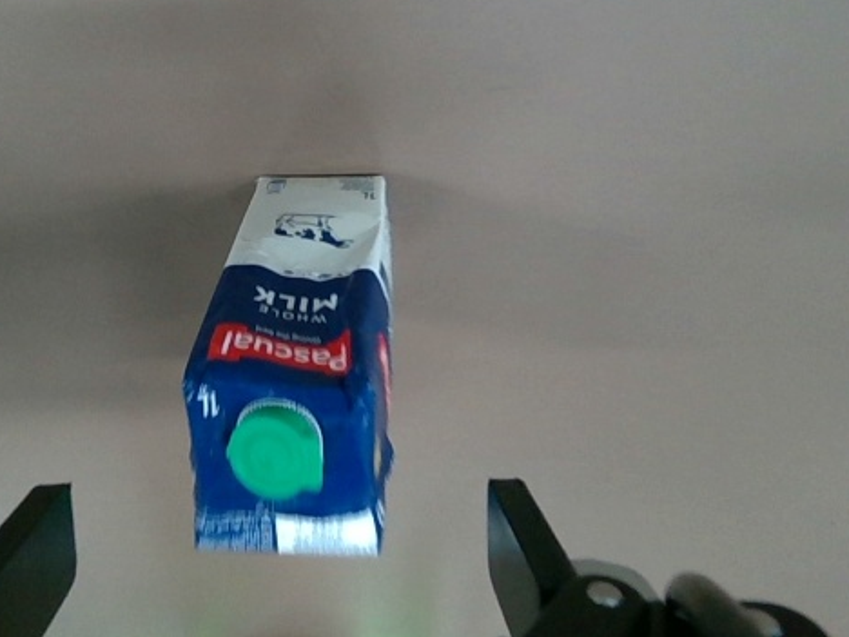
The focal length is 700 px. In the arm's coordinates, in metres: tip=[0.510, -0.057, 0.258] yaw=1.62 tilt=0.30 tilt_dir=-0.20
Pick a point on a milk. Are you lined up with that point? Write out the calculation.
Milk: pixel (296, 380)
Going straight down, the gripper lands at: (339, 156)
Gap right in the picture ≈ -0.005 m
Gap up in the picture ≈ -0.028 m
Picture right, in the arm's axes = (cos(yaw), sin(yaw)) = (cos(1.62), sin(1.62)) = (-0.049, 0.999)
Picture up, in the arm's axes = (-sin(yaw), cos(yaw)) = (-0.999, -0.049)
Move = gap right × picture right + gap up × picture up = -0.005 × (-0.049, 0.999) + (-0.028) × (-0.999, -0.049) = (0.028, -0.004) m
Target = tip + move = (0.510, -0.057) + (0.028, -0.004) = (0.538, -0.061) m
Length of the move = √(0.028² + (-0.004)²) = 0.028 m
Lined up (within 0.02 m)? 0.028 ≥ 0.02, so no
